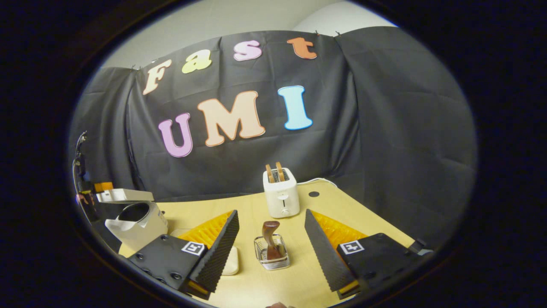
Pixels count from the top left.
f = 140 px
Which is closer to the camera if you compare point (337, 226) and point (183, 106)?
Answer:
point (337, 226)
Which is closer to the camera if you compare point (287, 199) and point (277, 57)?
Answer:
point (287, 199)
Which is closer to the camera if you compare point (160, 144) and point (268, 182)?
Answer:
point (268, 182)
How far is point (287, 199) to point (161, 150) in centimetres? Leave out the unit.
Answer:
85.6
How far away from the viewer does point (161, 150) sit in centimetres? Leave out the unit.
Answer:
68.6
